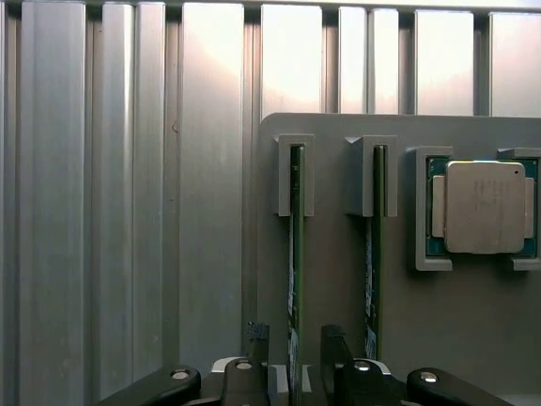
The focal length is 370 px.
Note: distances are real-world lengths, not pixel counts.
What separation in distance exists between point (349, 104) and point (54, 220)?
161mm

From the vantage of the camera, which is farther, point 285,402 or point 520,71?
point 520,71

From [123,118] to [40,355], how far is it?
0.126m

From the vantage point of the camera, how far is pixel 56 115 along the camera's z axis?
186 mm

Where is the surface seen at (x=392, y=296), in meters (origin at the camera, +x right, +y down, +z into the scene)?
(0.060, 0.046, 0.181)

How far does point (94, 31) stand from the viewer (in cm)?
18.8

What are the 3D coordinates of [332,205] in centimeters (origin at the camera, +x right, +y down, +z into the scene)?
(3.0, 0.1, 18.1)

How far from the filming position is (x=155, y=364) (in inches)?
7.42

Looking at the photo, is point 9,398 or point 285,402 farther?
point 9,398

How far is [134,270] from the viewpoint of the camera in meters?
0.188

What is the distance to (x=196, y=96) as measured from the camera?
0.615ft

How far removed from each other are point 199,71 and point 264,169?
60 mm

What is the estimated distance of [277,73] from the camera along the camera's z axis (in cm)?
18.8

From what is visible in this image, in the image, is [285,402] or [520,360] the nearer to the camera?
[285,402]

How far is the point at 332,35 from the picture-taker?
19.1 centimetres

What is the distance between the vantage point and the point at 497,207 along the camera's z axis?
168 millimetres

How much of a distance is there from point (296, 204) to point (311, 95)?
0.064m

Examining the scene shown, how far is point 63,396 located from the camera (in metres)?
0.188

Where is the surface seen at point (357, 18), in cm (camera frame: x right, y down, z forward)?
(4.5, -9.6, 18.8)

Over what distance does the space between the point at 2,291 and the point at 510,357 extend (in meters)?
0.258

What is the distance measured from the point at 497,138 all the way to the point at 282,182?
0.377ft
